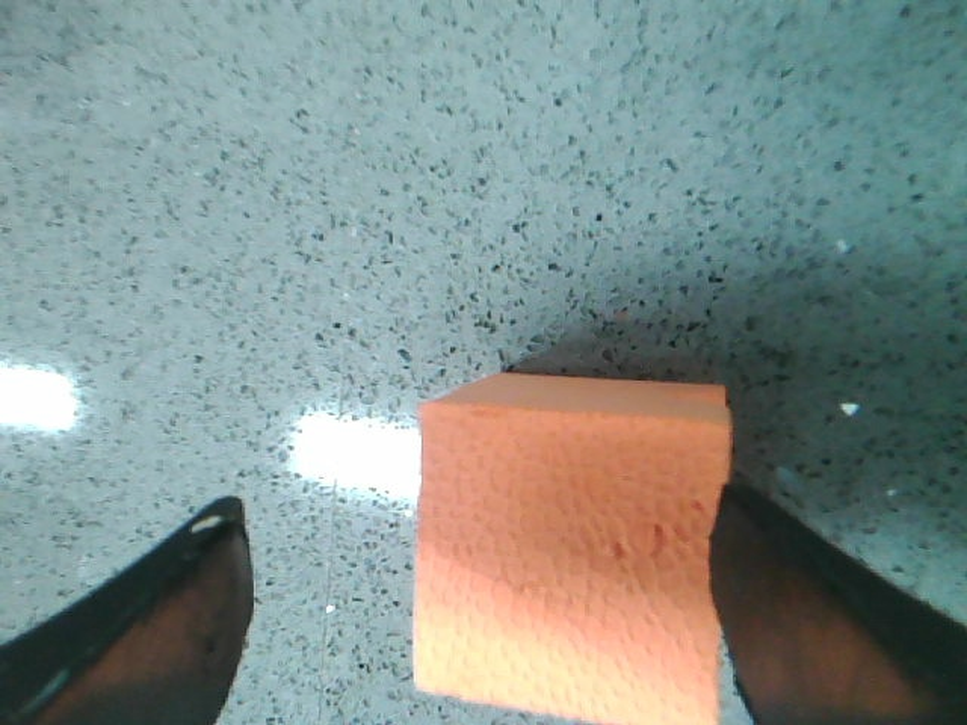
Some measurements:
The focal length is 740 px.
Gripper needs to go left or right to reach the orange cube near (x=574, y=535)? Format: JSON

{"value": "right"}

if the hand moves 0.3 in straight ahead, does it still fall short of the orange cube near (x=574, y=535)
Format: JSON

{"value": true}

